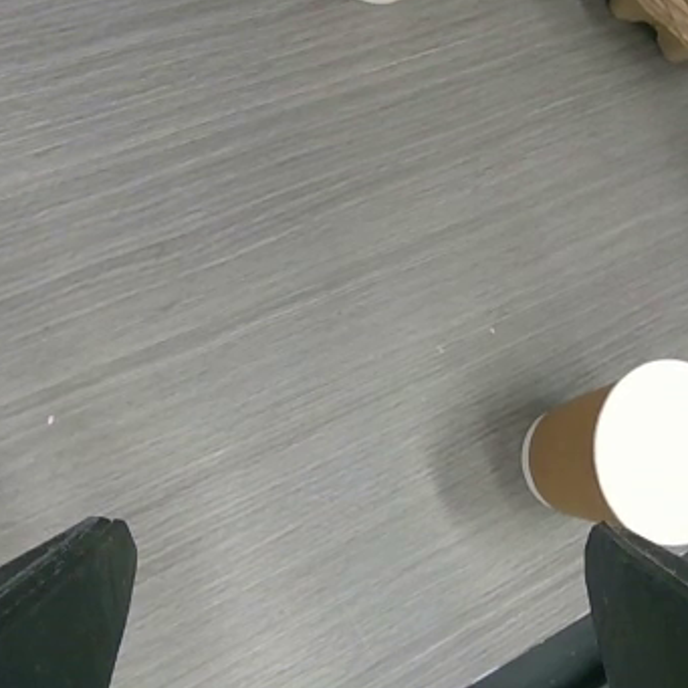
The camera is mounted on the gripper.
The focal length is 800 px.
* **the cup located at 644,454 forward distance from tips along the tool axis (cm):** 15
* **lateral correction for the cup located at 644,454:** right
